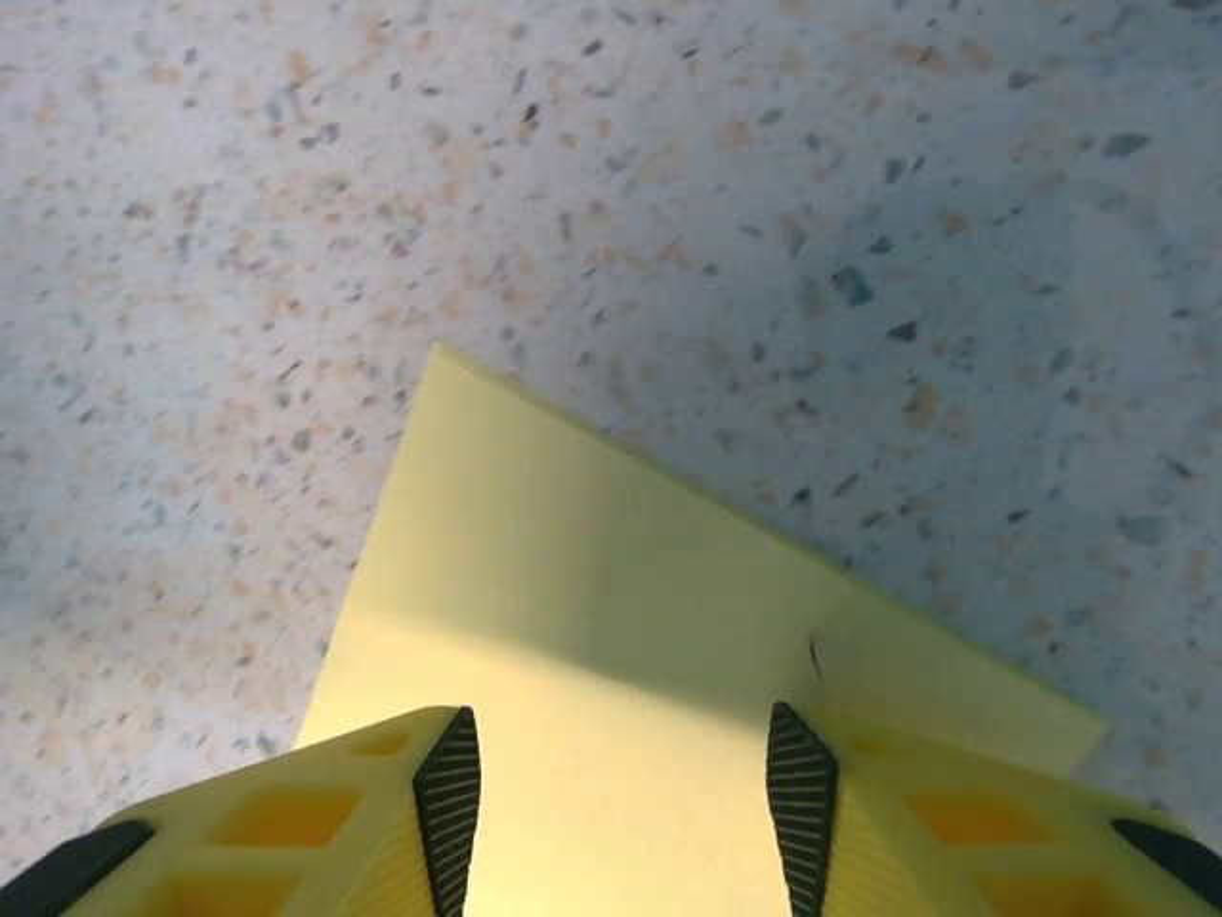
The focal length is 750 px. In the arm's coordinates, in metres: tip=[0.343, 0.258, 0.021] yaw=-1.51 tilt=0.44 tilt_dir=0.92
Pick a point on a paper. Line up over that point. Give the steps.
Paper: pixel (548, 583)
Where the gripper would land: (652, 702)
Error right in the image ~ -0.015 m
Error up in the image ~ 0.016 m
Image right, in the arm's axes = (cos(yaw), sin(yaw)) = (cos(-1.51), sin(-1.51)) = (0.061, -0.998)
Image up, in the arm's axes = (-sin(yaw), cos(yaw)) = (0.998, 0.061)
Move = error right * image right + error up * image up = -0.015 * (0.061, -0.998) + 0.016 * (0.998, 0.061) = (0.015, 0.016) m
New position = tip + move = (0.343, 0.258) + (0.015, 0.016) = (0.358, 0.274) m
Length of the move = sqrt(0.015**2 + 0.016**2) = 0.022 m
Lined up before the move (within 0.02 m)? 0.022 >= 0.02, so no
